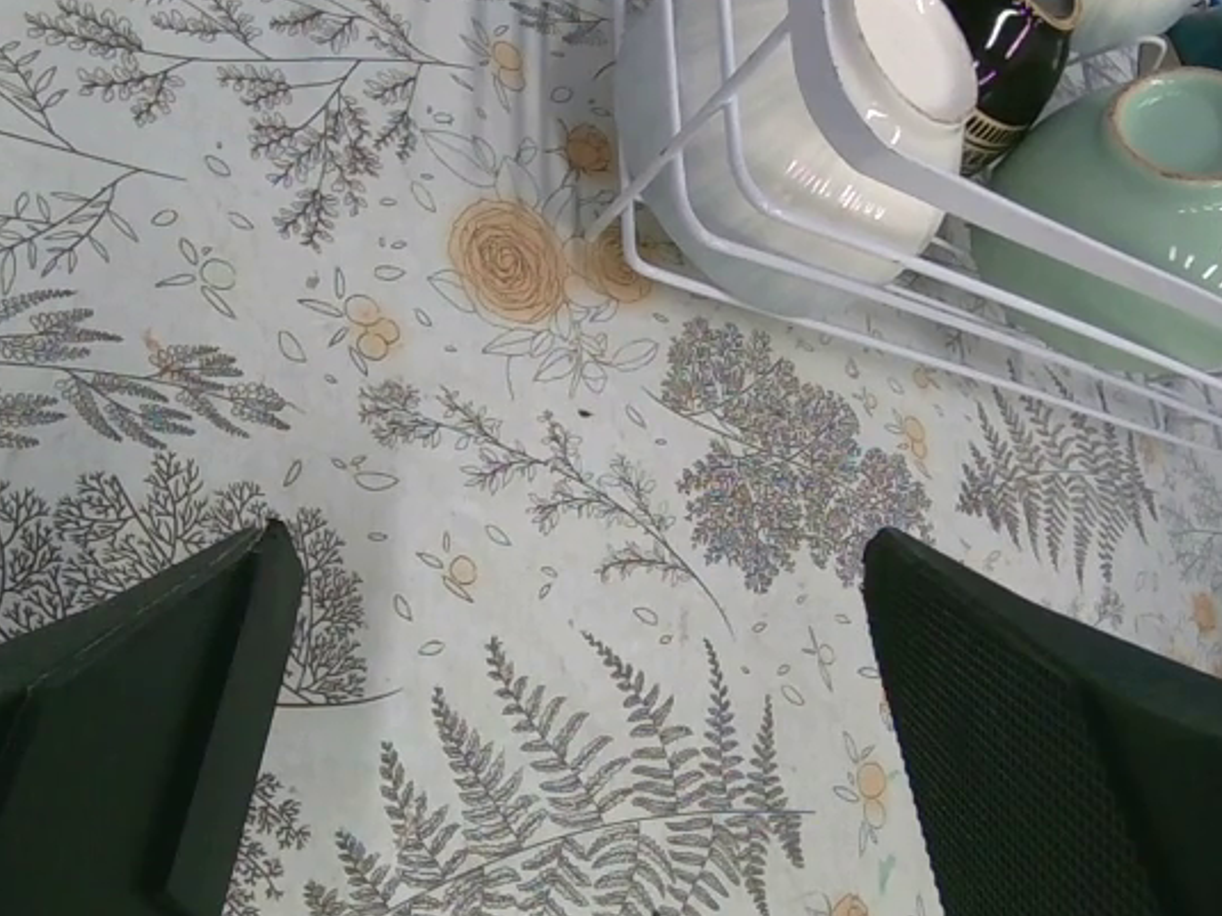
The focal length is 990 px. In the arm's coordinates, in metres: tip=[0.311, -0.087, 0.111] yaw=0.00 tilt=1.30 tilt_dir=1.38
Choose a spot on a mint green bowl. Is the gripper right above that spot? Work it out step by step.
Mint green bowl: at (1156, 165)
Going straight down, the gripper lands at: (331, 626)
Offset right in the picture: about 0.224 m
Offset up in the picture: about 0.154 m
Picture right, in the arm's axes = (cos(yaw), sin(yaw)) = (cos(0.00), sin(0.00)) = (1.000, 0.000)
Picture up, in the arm's axes = (-sin(yaw), cos(yaw)) = (0.000, 1.000)
Move = offset right * picture right + offset up * picture up = 0.224 * (1.000, 0.000) + 0.154 * (0.000, 1.000) = (0.224, 0.154) m
Target = tip + move = (0.311, -0.087) + (0.224, 0.154) = (0.535, 0.067) m
Length of the move = sqrt(0.224^2 + 0.154^2) = 0.272 m
Lined up (within 0.02 m)? 0.272 >= 0.02, so no
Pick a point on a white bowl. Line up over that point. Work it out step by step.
White bowl: at (901, 60)
Going straight down, the gripper lands at: (331, 626)
Offset right in the picture: about 0.112 m
Offset up in the picture: about 0.150 m
Picture right, in the arm's axes = (cos(yaw), sin(yaw)) = (cos(0.00), sin(0.00)) = (1.000, 0.000)
Picture up, in the arm's axes = (-sin(yaw), cos(yaw)) = (0.000, 1.000)
Move = offset right * picture right + offset up * picture up = 0.112 * (1.000, 0.000) + 0.150 * (0.000, 1.000) = (0.112, 0.150) m
Target = tip + move = (0.311, -0.087) + (0.112, 0.150) = (0.423, 0.063) m
Length of the move = sqrt(0.112^2 + 0.150^2) = 0.187 m
Lined up to begin with (within 0.02 m)? 0.187 >= 0.02, so no
